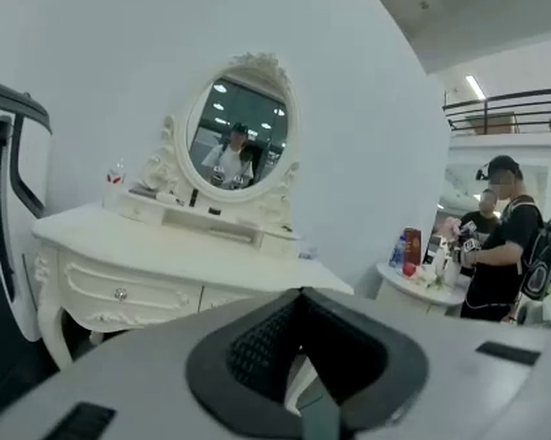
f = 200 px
pixel x=238, y=208 camera distance	34 in
pixel x=408, y=240 camera distance	48 in
pixel x=177, y=193 camera distance	31 in
pixel x=142, y=220 camera distance	26 in
pixel x=432, y=101 camera distance	46 in
